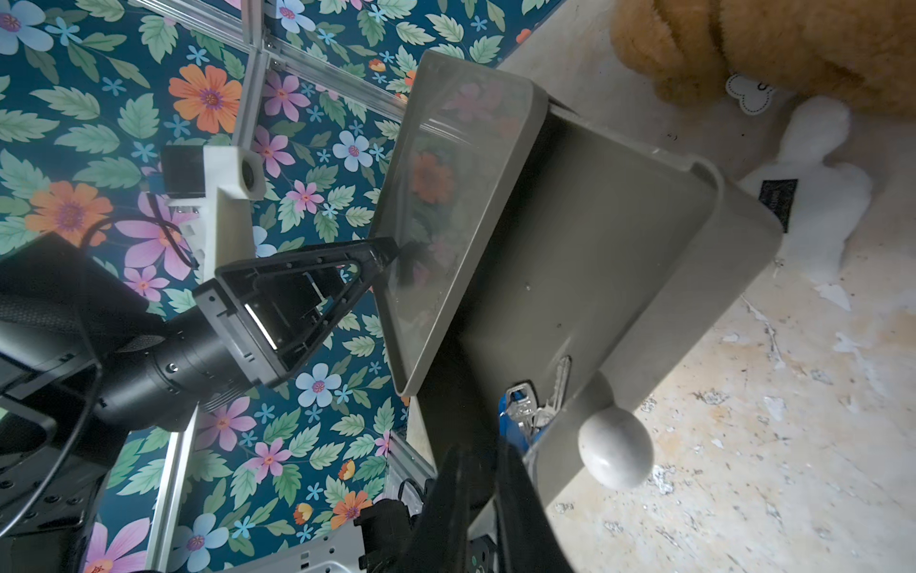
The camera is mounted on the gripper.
1. Nudge the brown teddy bear a little rightward in the picture: are the white knob and the brown teddy bear then closer together or further apart?
Further apart.
2. Placing cropped thumbnails of the brown teddy bear and the white knob side by side in their original left-to-right order, which would be at the right end, the white knob or the brown teddy bear?
The brown teddy bear.
3. In top-left-origin pixel coordinates, is the y of the brown teddy bear minus the y of the white knob positive or negative?
Negative.
